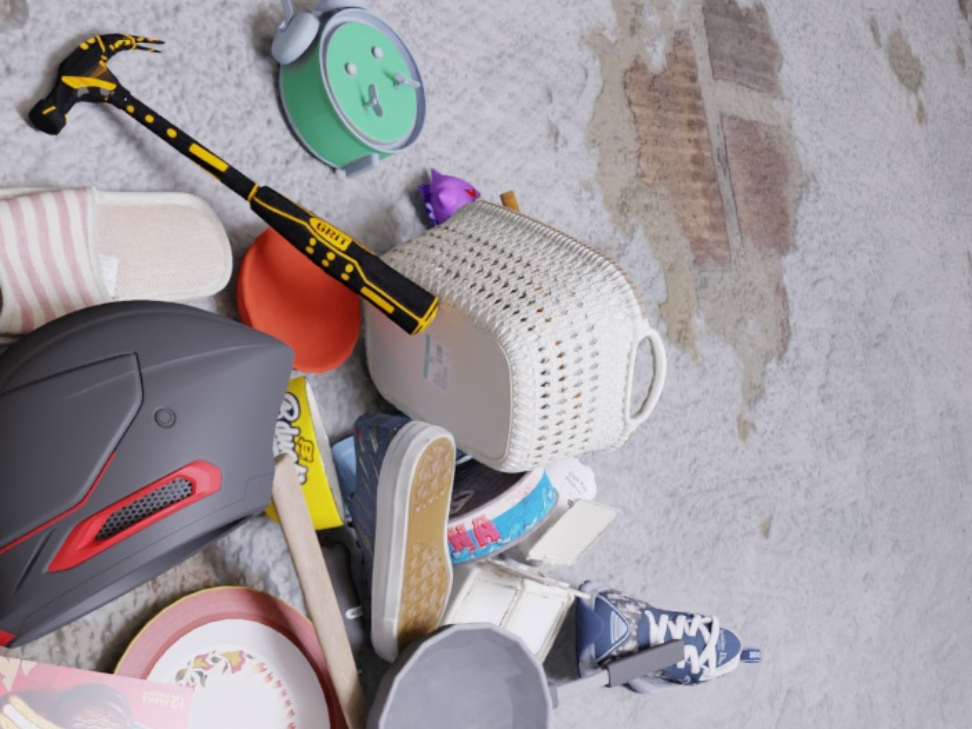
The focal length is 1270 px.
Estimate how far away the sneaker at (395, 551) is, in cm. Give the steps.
Edges: (400, 415), (394, 660)
Real span parallel to the image plane: about 19.4 cm
Span in the image = sqrt((400 - 394)^2 + (660 - 415)^2) = 245 px
Depth = focal length * real span / span in the image = 1270 * 19.4 / 245 = 100.6 cm
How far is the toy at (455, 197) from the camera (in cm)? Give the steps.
Edges: (425, 214), (511, 192)
Real span parallel to the image plane: about 8.2 cm
Span in the image = sqrt((511 - 425)^2 + (214 - 192)^2) = 89 px
Depth = focal length * real span / span in the image = 1270 * 8.2 / 89 = 117.0 cm
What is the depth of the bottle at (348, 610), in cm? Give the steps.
Edges: (332, 536), (364, 675)
Real span parallel to the image plane: about 11.5 cm
Span in the image = sqrt((364 - 332)^2 + (675 - 536)^2) = 143 px
Depth = focal length * real span / span in the image = 1270 * 11.5 / 143 = 102.1 cm
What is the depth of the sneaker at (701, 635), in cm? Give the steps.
Edges: (576, 609), (760, 661)
Real span parallel to the image plane: about 18.7 cm
Span in the image = sqrt((760 - 576)^2 + (661 - 609)^2) = 191 px
Depth = focal length * real span / span in the image = 1270 * 18.7 / 191 = 124.3 cm
